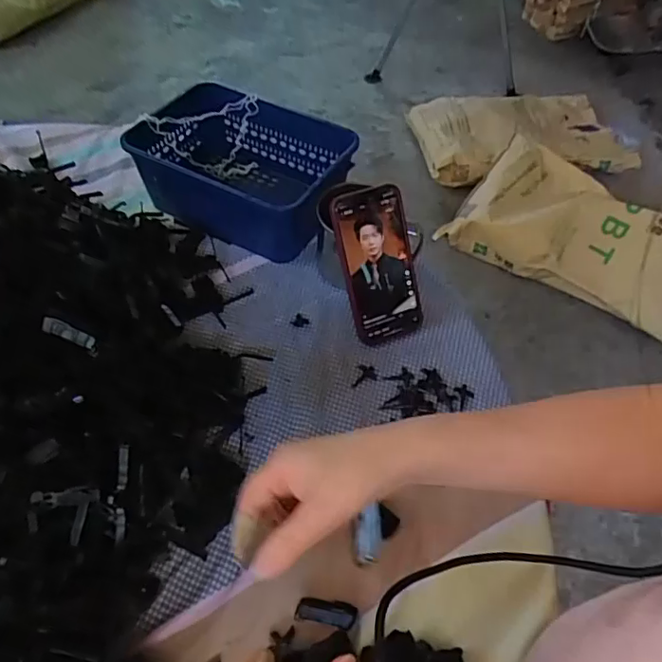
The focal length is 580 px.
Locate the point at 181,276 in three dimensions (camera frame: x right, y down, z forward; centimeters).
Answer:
(-17.9, -6.5, 69.1)

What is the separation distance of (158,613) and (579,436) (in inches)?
13.80

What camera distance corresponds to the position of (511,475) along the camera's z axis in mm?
359

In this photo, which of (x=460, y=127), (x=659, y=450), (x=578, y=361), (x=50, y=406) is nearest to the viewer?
(x=659, y=450)

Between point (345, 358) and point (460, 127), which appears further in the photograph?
point (460, 127)

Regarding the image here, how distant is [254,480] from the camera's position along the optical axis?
0.371m

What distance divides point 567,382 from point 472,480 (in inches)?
55.81

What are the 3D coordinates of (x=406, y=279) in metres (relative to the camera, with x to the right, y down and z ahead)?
(0.082, -0.057, 0.632)

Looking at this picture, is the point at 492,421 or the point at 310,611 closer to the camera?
the point at 492,421

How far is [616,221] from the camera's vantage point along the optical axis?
1.705m

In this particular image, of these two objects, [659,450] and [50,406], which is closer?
[659,450]

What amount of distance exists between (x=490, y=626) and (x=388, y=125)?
7.706 feet

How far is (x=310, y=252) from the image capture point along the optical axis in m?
0.734

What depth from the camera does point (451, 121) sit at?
222.1 centimetres

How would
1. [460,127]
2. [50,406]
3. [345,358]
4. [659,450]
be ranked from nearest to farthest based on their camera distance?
[659,450]
[50,406]
[345,358]
[460,127]

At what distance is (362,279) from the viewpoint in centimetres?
61.2

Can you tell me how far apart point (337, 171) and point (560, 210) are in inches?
51.91

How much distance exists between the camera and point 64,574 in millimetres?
398

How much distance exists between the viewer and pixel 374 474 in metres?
0.349

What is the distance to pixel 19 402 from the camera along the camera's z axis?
0.418 m

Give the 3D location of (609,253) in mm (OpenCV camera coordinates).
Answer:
(821, -228, 1704)

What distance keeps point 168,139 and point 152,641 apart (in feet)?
1.959

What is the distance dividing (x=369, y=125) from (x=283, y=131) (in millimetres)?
1925
